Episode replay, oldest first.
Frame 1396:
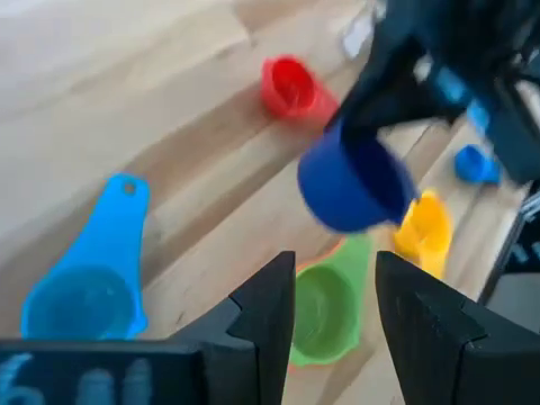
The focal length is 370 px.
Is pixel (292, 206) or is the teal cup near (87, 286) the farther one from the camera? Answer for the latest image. pixel (292, 206)
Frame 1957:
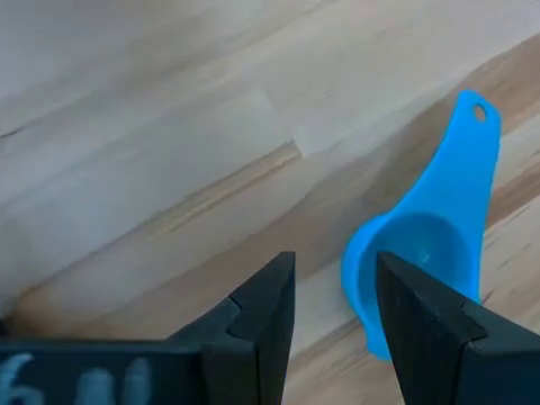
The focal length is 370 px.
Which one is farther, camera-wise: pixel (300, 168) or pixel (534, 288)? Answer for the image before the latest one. pixel (534, 288)
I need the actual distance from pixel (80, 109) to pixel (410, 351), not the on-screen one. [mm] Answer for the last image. 175
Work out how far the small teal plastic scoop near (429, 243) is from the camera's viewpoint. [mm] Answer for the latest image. 176
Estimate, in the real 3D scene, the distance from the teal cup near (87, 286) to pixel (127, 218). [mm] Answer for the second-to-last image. 52
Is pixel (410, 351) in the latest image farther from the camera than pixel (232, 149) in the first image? no
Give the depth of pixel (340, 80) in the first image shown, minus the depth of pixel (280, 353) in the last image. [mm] 368
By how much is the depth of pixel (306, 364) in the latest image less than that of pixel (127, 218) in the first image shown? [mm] 80
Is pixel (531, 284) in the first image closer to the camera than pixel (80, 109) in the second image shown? no
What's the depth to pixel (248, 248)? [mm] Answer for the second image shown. 190
